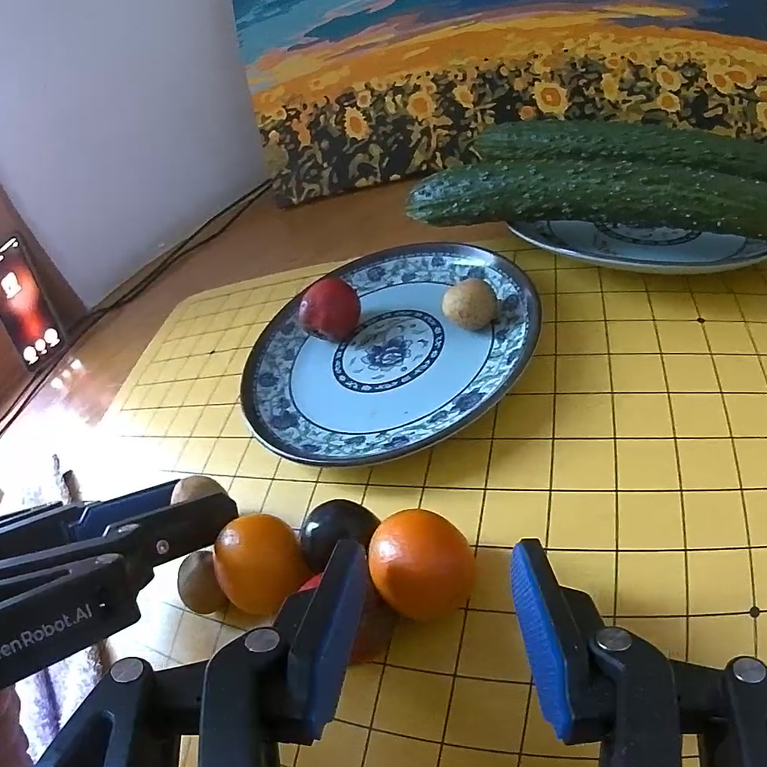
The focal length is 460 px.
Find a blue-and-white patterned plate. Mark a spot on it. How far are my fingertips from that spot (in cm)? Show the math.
Where the fingertips would meet: pixel (445, 560), depth ≈ 12.9 cm
Blue-and-white patterned plate: pixel (516, 357), depth ≈ 18.6 cm
Ahead = object depth - fingertip depth = 18.6 - 12.9 = 5.7 cm
Right of the fingertips ≈ 3.0 cm
Down from the fingertips ≈ -6.7 cm
Distance = √(ahead² + right² + down²) = √(5.7² + 3.0² + (-6.7)²) = 9.3 cm
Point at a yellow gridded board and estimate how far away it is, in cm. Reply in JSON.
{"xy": [667, 455], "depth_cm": 15.5}
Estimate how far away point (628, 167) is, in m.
0.180
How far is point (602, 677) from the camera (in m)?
0.070
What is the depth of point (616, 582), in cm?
13.4
